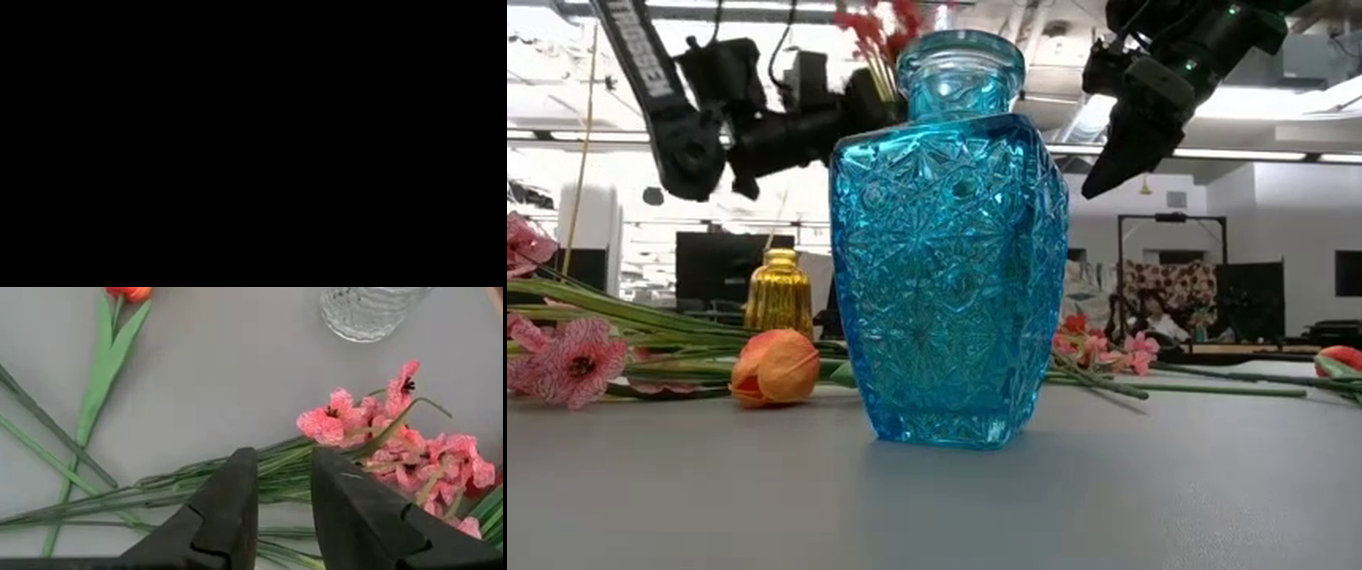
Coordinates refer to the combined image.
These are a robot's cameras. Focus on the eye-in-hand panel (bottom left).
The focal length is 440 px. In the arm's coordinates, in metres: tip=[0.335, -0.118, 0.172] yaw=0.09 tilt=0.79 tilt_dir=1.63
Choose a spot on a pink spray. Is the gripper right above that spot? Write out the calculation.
Pink spray: pixel (399, 439)
Where the gripper would land: (249, 543)
Error right in the image ≈ 0.092 m
Error up in the image ≈ 0.059 m
Image right, in the arm's axes = (cos(yaw), sin(yaw)) = (cos(0.09), sin(0.09)) = (0.996, 0.090)
Image up, in the arm's axes = (-sin(yaw), cos(yaw)) = (-0.090, 0.996)
Move = error right · image right + error up · image up = 0.092 · (0.996, 0.090) + 0.059 · (-0.090, 0.996) = (0.086, 0.067) m
New position = tip + move = (0.335, -0.118) + (0.086, 0.067) = (0.421, -0.051) m
Length of the move = √(0.086² + 0.067²) = 0.109 m
Lined up (within 0.02 m)? 0.109 ≥ 0.02, so no
